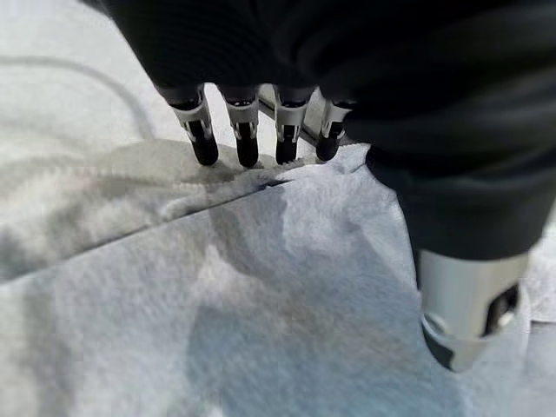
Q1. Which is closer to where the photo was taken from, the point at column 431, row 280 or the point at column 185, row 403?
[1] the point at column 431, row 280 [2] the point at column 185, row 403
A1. 1

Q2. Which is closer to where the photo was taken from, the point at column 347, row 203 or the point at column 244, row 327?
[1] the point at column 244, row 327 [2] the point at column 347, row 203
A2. 1

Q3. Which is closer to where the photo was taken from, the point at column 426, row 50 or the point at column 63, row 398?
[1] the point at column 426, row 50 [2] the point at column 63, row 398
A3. 1

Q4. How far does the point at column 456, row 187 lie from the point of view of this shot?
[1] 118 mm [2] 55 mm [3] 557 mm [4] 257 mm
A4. 2

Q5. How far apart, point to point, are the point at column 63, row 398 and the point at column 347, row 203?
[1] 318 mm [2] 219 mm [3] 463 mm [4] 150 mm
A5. 4

